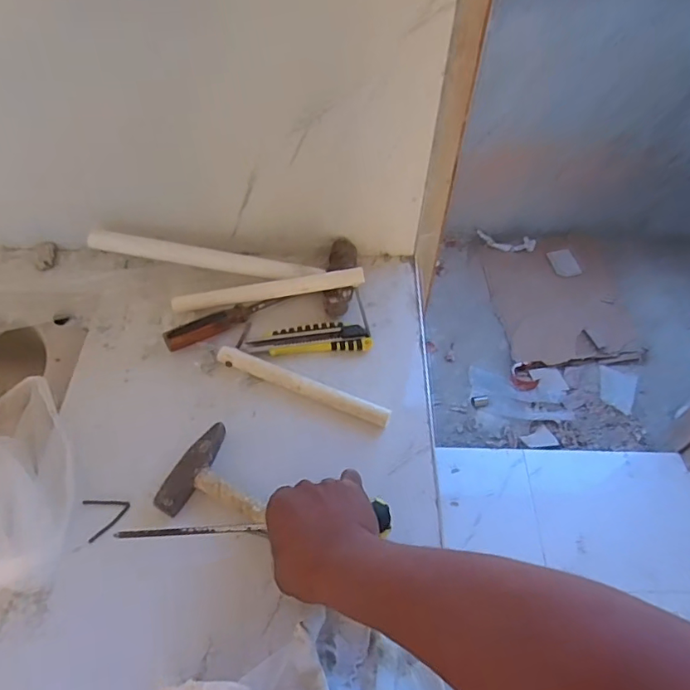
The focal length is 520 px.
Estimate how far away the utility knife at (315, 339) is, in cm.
62.5
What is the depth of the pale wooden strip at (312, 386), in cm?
58.7
